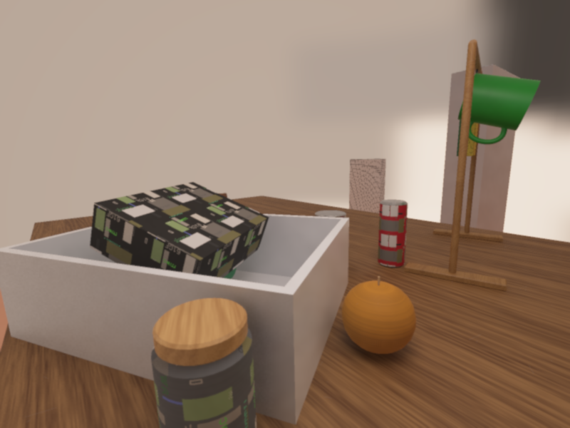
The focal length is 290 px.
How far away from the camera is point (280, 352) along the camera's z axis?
0.790 feet

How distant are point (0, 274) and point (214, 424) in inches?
14.49

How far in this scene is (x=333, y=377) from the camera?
11.87 inches

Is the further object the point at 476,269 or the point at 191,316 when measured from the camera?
the point at 476,269

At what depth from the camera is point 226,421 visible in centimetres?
19.3

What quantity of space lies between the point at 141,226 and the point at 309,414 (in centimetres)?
26.5

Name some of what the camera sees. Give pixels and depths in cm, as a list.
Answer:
- can (392, 233): 57.3 cm
- mug (499, 103): 53.3 cm
- jar (204, 366): 18.4 cm
- box (177, 230): 36.1 cm

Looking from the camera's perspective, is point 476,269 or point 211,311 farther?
point 476,269

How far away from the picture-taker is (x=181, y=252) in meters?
0.327

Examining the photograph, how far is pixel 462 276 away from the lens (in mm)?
513

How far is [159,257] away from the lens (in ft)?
1.116

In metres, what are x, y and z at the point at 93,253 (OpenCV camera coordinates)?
(-0.315, 0.065, 0.479)

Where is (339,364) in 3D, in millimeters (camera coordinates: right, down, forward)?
(60, 166, 320)

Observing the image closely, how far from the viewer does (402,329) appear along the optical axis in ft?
1.002

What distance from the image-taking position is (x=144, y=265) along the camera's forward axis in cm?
35.1

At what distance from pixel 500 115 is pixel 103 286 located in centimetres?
68.8

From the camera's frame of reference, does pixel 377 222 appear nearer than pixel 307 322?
No

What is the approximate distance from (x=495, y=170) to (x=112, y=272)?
2.096 metres
